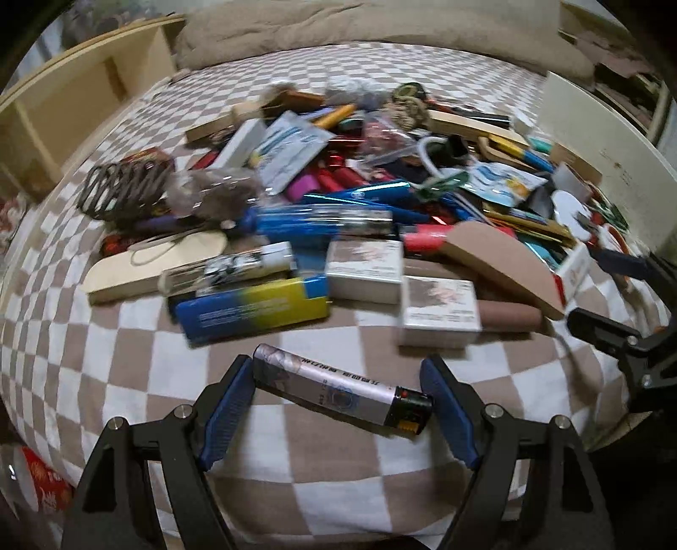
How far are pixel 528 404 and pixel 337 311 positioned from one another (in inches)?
4.44

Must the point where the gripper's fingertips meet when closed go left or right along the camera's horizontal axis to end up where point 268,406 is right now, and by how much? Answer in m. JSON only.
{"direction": "left", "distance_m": 0.029}

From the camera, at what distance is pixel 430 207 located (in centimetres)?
15.8

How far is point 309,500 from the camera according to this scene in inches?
3.32

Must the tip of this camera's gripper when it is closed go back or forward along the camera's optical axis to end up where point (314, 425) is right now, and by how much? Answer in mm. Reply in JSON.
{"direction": "back", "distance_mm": 30}

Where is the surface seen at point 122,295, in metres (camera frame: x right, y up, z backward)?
(-0.148, -0.003, -0.136)

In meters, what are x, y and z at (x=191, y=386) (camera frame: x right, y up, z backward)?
(-0.071, -0.047, -0.108)

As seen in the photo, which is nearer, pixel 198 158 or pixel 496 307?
pixel 496 307

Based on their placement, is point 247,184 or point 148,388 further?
point 247,184

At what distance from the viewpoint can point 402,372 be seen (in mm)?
112

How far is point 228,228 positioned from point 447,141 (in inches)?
7.27

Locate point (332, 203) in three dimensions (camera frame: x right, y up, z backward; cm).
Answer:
(-0.2, 5.3, -15.2)

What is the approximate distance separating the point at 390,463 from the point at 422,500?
25 millimetres

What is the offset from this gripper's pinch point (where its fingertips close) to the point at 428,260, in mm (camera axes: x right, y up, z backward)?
(52, 52, -7)

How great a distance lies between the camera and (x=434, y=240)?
134 millimetres

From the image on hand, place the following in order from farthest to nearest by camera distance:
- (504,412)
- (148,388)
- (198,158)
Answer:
1. (198,158)
2. (148,388)
3. (504,412)

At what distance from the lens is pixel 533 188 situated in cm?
15.1

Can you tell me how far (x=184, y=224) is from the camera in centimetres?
14.8

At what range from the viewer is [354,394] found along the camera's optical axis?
9.3cm

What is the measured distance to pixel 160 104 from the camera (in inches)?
15.73

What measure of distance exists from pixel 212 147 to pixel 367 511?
350 millimetres

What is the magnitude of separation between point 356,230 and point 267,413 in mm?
100

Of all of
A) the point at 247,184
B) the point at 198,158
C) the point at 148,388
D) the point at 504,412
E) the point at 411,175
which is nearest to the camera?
the point at 504,412

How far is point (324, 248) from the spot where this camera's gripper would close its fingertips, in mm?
62

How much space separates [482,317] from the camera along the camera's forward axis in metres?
0.107

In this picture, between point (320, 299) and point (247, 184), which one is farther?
point (247, 184)
